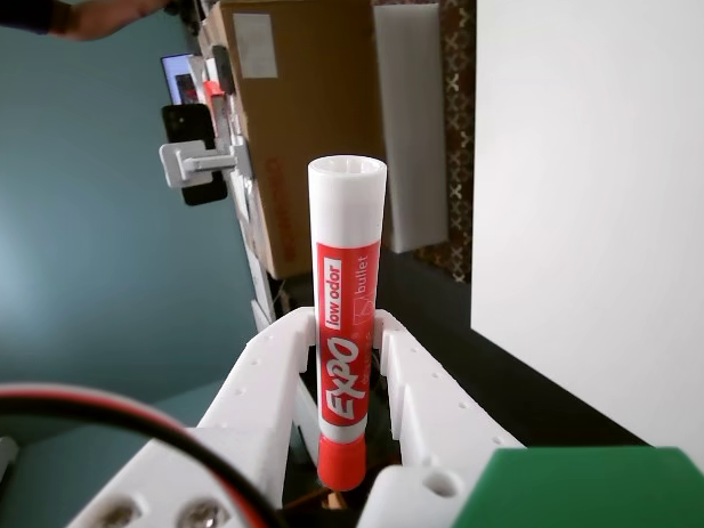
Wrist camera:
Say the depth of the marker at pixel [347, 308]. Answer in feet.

0.4

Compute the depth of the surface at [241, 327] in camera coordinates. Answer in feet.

11.5

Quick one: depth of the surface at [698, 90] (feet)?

0.9

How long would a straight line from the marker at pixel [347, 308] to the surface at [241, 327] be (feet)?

11.7

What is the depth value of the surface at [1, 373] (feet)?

9.2

